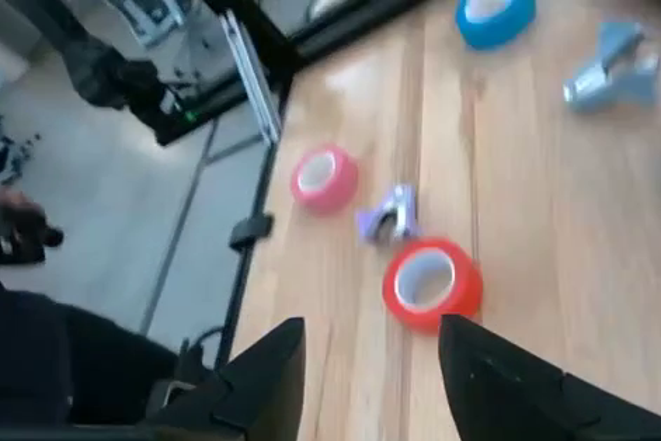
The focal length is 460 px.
<question>Would you mind estimating how wide the pink roll seen at (323, 177) is?</question>
<answer>60 mm.</answer>
<question>I'd like the distance from the camera to the pink roll seen at (323, 177).</question>
<answer>415 mm.</answer>
<question>Compute the depth of the red roll seen at (432, 257) in camera coordinates.</question>
<answer>298 mm.</answer>
